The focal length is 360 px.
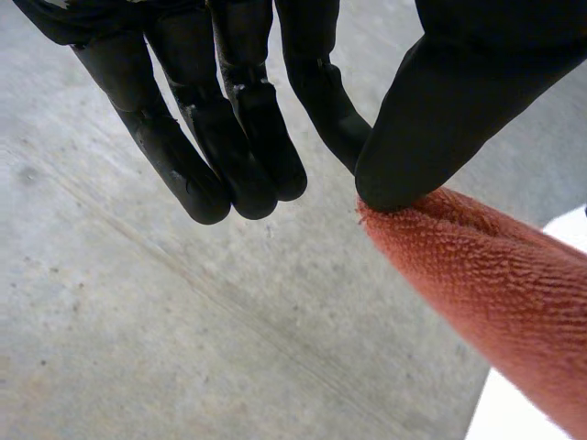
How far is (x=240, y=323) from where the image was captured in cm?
72.2

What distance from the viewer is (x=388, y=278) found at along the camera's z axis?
0.818 meters

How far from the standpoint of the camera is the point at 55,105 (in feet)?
2.720

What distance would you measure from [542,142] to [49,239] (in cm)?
133.6

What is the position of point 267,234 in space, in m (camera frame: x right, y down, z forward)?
(-0.060, 0.025, 0.807)

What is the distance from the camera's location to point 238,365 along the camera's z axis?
692 millimetres

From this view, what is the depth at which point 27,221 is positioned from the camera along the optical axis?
72.1 cm

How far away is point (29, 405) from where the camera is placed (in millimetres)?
607

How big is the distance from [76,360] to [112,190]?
1.142ft

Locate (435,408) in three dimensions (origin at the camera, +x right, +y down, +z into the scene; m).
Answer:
(0.287, 0.379, 0.729)

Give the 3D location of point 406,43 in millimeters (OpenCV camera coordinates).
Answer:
(362, -579, 1152)

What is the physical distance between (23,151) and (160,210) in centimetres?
32.2

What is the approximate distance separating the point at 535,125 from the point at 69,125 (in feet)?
4.286

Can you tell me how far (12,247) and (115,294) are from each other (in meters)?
0.221

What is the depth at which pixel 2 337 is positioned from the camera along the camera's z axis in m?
0.635

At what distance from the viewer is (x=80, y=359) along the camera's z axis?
646 mm

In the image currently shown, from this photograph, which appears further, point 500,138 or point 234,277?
point 500,138

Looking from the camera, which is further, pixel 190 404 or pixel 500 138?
pixel 500 138

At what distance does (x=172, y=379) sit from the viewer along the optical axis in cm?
66.2

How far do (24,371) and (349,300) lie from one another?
620mm
